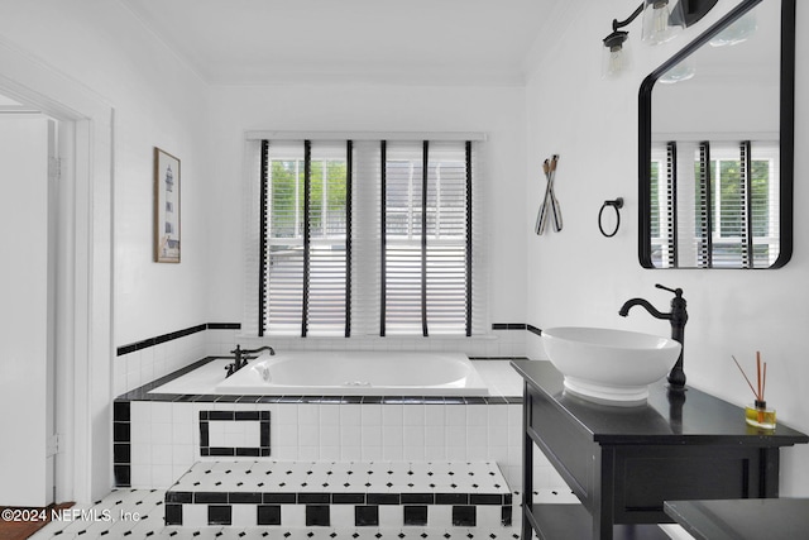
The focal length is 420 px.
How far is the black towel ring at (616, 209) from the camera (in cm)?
190.1
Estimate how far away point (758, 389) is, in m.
0.99
